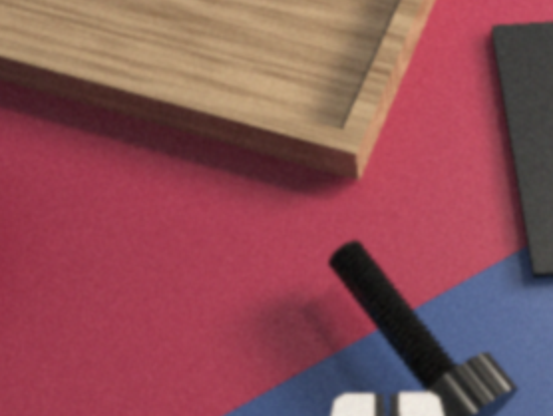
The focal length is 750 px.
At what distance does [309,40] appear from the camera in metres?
0.276

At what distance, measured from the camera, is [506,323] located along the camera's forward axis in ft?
0.707

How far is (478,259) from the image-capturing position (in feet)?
0.742

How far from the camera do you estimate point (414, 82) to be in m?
0.264

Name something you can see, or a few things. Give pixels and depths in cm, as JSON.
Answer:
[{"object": "bolt", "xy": [420, 349], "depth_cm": 19.6}]

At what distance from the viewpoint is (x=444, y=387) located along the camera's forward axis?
181 mm
